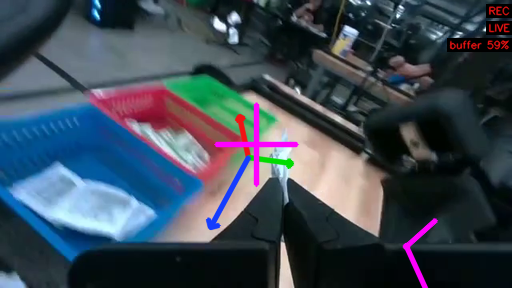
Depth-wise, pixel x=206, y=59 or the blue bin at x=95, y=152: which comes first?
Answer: the blue bin at x=95, y=152
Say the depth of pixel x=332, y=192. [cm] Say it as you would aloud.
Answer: forty-two centimetres
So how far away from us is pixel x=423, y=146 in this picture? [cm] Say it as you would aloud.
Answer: sixteen centimetres
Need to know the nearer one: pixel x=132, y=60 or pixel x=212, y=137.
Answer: pixel x=212, y=137
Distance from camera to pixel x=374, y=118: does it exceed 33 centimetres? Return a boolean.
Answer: false
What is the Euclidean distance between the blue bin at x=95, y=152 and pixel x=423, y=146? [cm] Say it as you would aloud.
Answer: thirty centimetres
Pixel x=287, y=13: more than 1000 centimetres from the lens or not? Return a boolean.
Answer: false
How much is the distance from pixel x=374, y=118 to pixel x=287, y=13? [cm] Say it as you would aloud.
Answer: four hundred thirty-five centimetres
